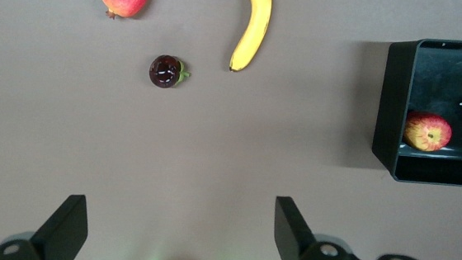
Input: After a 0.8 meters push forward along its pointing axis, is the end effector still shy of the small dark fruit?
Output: No.
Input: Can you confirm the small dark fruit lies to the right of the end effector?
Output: No.
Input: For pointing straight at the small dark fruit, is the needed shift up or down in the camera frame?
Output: up
